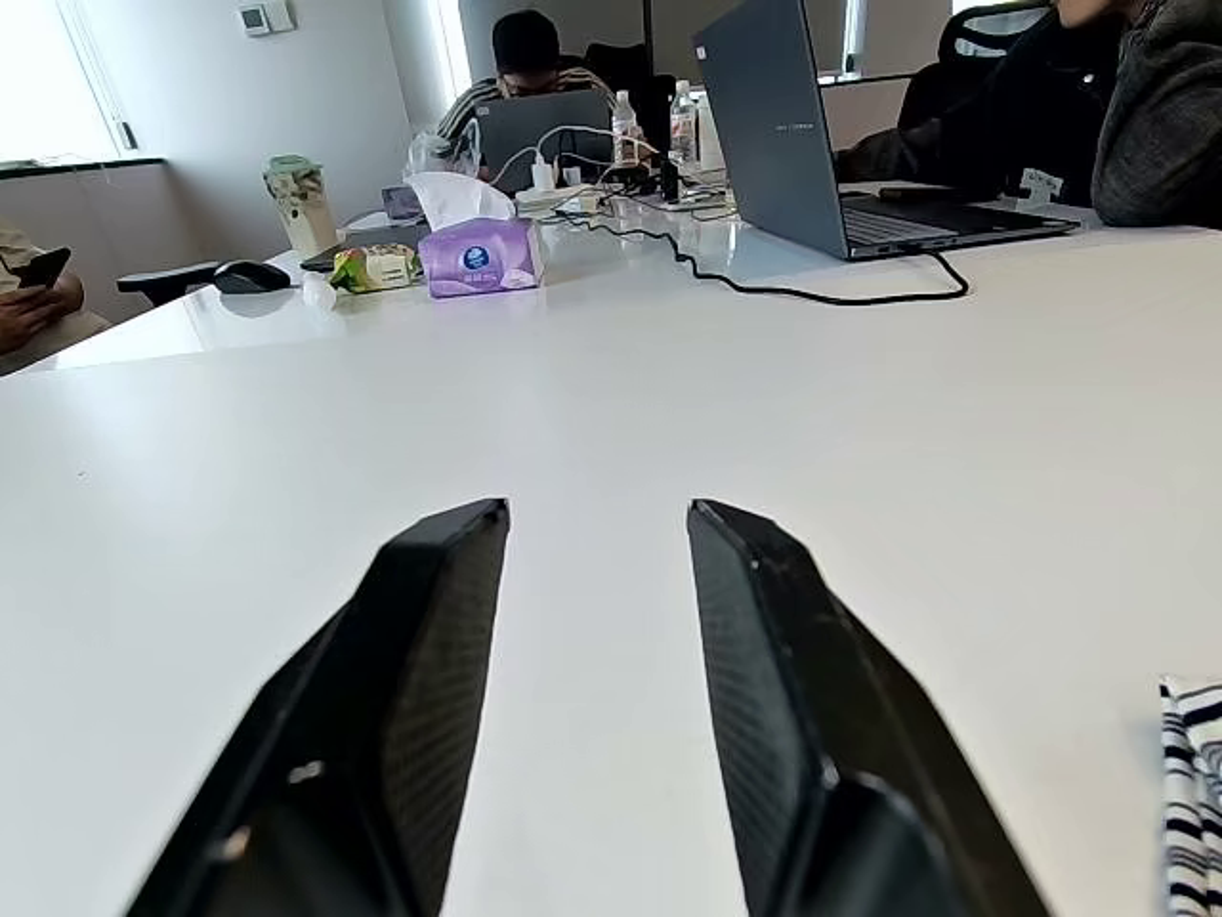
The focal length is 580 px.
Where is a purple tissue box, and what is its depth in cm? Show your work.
Location: (478, 256)
Endpoints: (422, 262), (536, 249)
Span in pixels = sqrt((536 - 422)**2 + (262 - 249)**2) = 115 px
True span ~ 12.7 cm
Depth = focal length * true span / span in pixels = 580 * 12.7 / 115 = 64.1 cm
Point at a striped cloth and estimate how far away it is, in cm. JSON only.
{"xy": [1190, 705], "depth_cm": 14.9}
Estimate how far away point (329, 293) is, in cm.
67.5
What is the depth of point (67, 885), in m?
0.142
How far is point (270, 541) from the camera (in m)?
0.265
